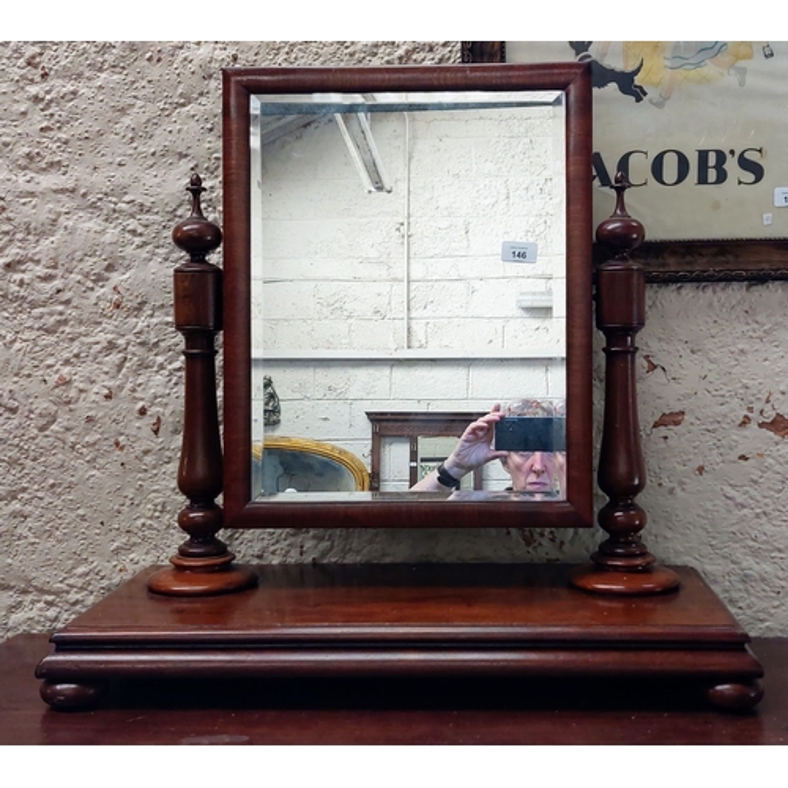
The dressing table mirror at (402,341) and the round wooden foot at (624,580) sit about 0.32 m from each other.
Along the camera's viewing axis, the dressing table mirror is 1.30 m out.
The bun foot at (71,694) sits 1.16 m from the camera.
